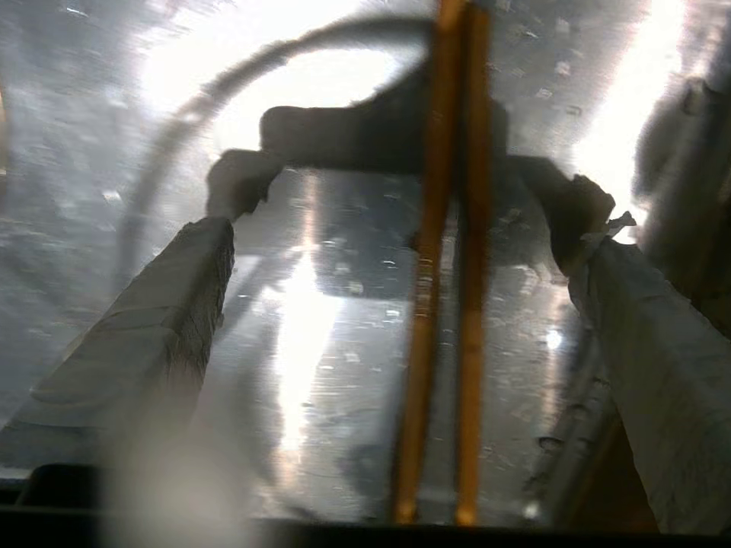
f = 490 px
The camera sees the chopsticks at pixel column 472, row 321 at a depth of 146 millimeters.
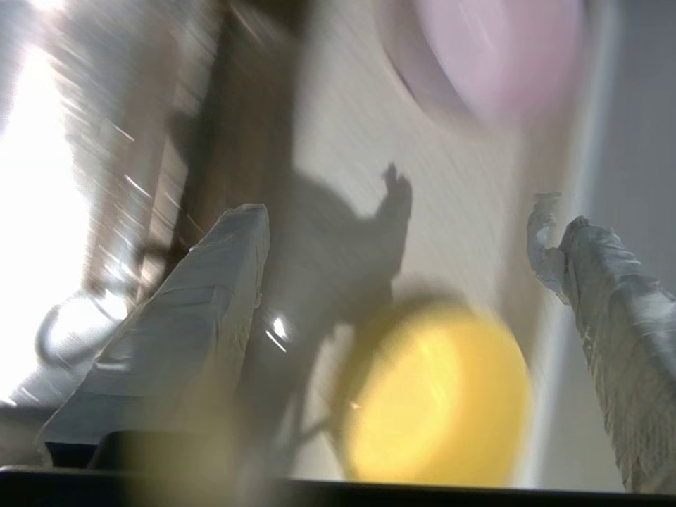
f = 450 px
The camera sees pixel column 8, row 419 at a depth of 330 millimeters.
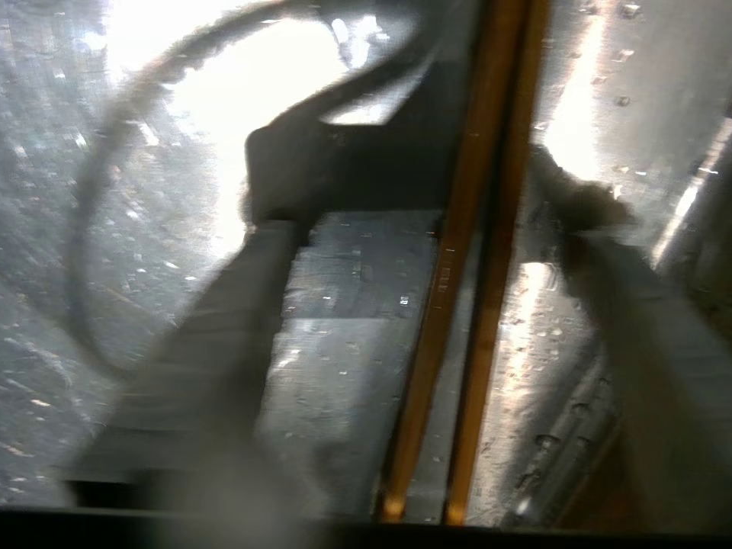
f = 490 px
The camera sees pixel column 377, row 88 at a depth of 109 millimeters.
